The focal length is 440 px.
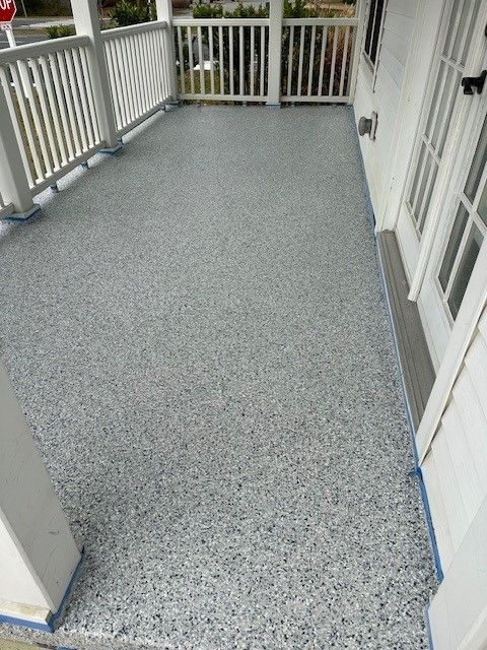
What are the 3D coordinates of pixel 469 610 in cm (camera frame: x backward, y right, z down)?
(-80, 40, 51)

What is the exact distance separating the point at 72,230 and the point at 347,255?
167 cm

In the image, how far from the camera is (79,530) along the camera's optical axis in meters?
1.19

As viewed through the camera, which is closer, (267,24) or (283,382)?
(283,382)

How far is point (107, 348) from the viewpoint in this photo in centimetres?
182

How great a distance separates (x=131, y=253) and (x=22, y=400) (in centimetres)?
117

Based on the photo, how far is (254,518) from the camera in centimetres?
121

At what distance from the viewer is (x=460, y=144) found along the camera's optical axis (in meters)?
1.59

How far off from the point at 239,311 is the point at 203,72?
4609 millimetres

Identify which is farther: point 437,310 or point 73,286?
point 73,286

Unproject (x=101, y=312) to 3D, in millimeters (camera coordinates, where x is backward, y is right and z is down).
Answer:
(-2037, -648, -58)

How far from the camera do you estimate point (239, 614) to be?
3.36ft

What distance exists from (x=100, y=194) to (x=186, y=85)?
3.46 metres

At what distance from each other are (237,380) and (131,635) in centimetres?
86

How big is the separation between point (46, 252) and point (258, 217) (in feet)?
4.30

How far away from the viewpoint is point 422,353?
1663 millimetres

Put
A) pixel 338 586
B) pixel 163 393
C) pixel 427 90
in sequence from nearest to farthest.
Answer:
pixel 338 586
pixel 163 393
pixel 427 90

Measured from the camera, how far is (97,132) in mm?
3836

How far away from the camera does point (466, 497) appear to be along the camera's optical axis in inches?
39.0

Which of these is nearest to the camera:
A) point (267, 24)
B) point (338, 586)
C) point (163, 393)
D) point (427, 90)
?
point (338, 586)

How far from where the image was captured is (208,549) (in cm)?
114

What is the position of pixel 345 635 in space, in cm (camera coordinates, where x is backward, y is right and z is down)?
(-99, 23, 69)

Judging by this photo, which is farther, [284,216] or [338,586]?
[284,216]
